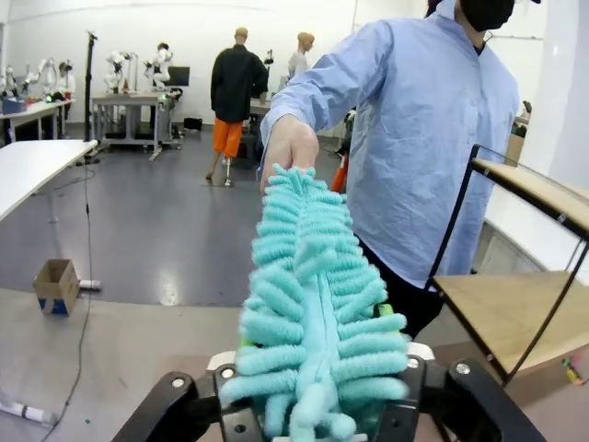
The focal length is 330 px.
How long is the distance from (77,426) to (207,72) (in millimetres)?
5318

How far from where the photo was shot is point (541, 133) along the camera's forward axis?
1.55m

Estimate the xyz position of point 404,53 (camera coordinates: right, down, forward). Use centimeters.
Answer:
(20.2, -36.0, 56.1)

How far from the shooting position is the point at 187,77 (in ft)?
13.19

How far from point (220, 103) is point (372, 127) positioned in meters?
2.67

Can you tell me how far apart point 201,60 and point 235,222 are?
11.810 feet

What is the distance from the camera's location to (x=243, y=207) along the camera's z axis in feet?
10.02

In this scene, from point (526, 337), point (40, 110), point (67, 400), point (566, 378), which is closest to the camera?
point (526, 337)

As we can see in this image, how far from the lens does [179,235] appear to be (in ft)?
8.03

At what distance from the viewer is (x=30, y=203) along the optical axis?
250.7 centimetres

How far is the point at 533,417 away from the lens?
406mm

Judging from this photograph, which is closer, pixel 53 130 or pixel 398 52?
pixel 398 52

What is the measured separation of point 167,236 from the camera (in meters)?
2.42

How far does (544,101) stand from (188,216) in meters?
2.79

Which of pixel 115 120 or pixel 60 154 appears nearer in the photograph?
pixel 60 154

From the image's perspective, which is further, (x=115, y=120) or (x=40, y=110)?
(x=115, y=120)

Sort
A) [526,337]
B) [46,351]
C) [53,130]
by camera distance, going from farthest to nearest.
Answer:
[53,130]
[46,351]
[526,337]

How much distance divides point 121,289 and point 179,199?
1.37 meters

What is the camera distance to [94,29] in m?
3.96

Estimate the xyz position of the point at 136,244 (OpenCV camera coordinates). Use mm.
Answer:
(-1211, 48, 2235)

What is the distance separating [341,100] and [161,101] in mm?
3744

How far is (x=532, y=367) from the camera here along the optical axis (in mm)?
307

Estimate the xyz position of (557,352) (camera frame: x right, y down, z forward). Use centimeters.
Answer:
(33.6, 15.0, 32.6)
